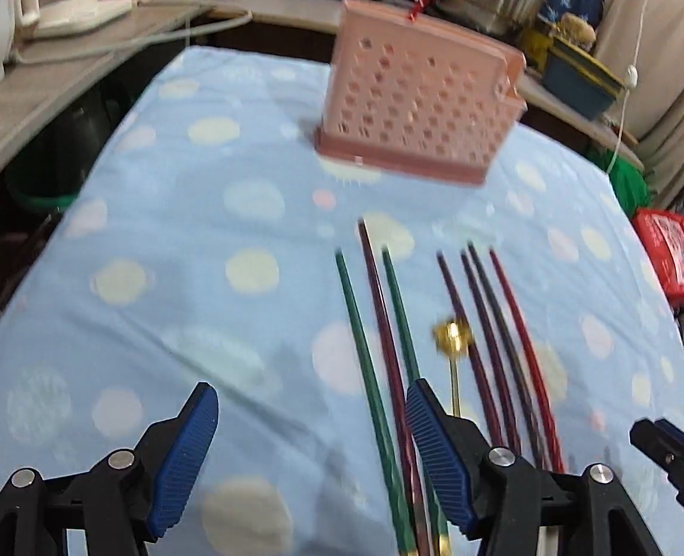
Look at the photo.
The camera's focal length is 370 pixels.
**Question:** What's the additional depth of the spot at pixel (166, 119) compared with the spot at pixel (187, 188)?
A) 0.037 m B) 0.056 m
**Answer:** B

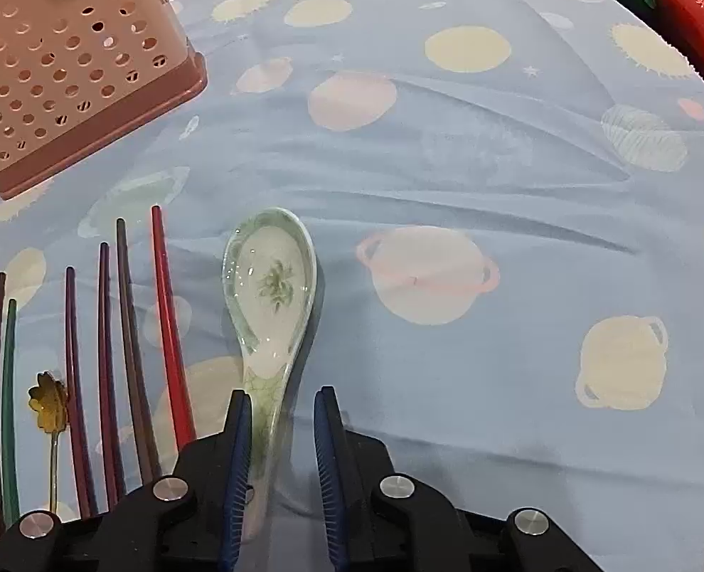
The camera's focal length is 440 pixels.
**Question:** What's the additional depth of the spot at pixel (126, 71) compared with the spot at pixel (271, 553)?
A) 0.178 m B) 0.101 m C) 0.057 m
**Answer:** B

